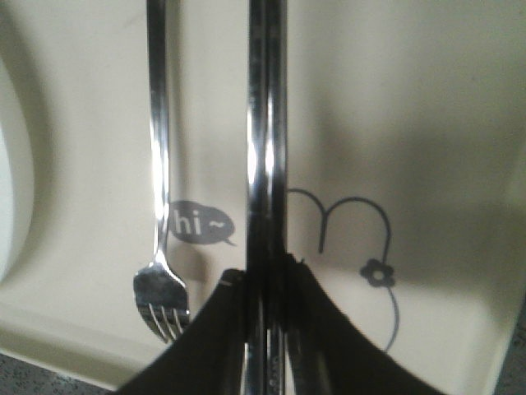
distance, fingertips to the shallow round white plate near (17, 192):
11.5 centimetres.
